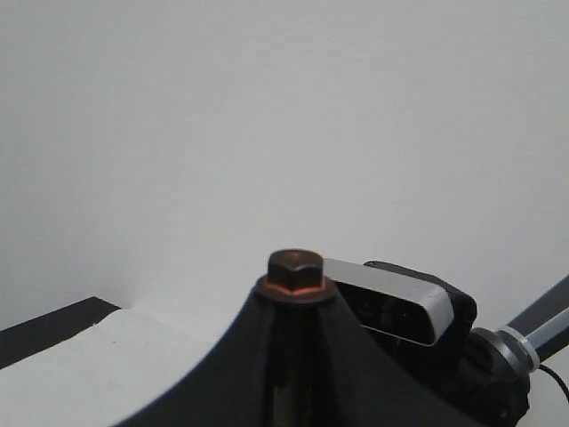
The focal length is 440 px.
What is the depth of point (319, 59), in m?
0.634
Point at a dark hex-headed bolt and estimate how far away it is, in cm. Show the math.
Pixel: (295, 269)
Opposite edges: (267, 269), (322, 272)
Size in pixels = sqrt((322 - 267)^2 + (272 - 269)^2) = 55 px
Actual size: about 1.3 cm
Distance = focal length * actual size / size in pixels = 440 * 1.3 / 55 = 10.4 cm
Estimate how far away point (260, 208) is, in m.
0.712
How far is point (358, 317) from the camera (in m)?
0.236
